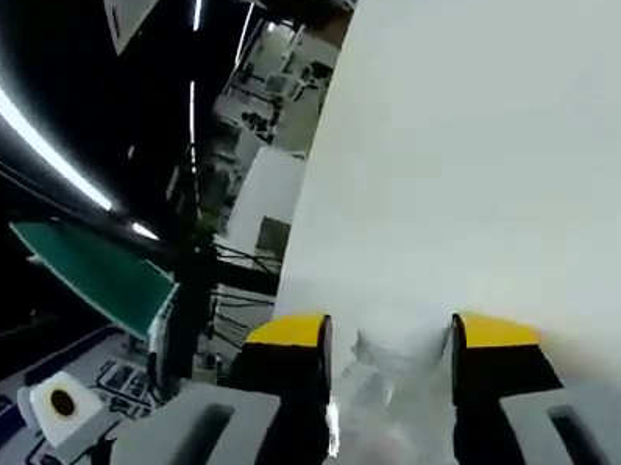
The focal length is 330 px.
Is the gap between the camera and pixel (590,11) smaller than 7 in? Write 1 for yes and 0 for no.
1
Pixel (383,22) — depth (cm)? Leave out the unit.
34.5
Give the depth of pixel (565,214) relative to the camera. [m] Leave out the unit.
0.086
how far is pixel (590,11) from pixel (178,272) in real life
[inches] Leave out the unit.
22.2
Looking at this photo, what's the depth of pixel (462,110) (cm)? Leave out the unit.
15.5
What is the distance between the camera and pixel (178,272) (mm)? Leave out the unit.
506
